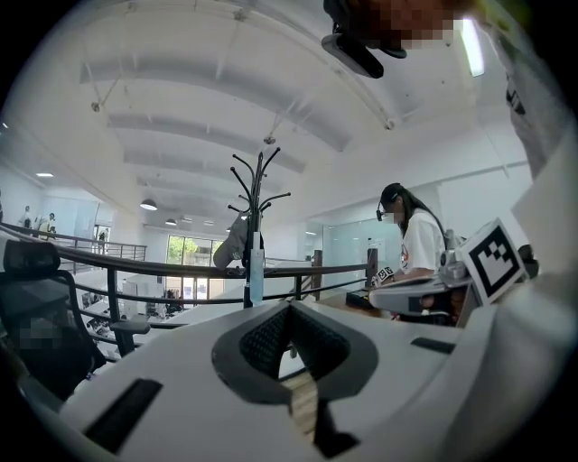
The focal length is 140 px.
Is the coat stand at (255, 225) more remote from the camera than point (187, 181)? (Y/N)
N

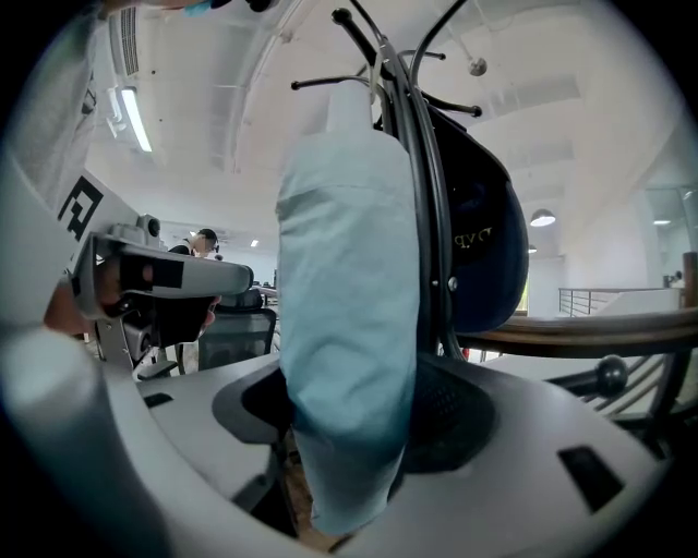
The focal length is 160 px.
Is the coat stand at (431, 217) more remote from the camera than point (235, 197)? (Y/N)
N

